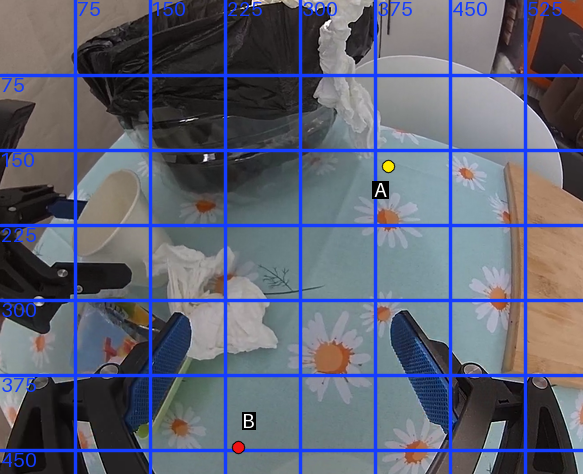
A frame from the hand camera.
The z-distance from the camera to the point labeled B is 153 millimetres.
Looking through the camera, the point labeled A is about 282 millimetres away.
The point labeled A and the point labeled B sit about 302 millimetres from each other.
